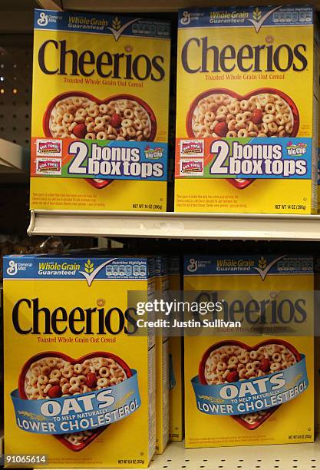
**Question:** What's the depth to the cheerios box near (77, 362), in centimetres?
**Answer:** 112.1 centimetres

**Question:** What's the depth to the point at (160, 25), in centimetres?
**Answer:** 113.7 centimetres

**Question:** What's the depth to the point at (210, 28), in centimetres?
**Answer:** 111.2 centimetres

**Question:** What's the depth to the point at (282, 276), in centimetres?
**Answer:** 118.4 centimetres

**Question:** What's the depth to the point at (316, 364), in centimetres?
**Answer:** 123.3 centimetres

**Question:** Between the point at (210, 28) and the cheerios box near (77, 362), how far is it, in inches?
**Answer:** 18.4 inches

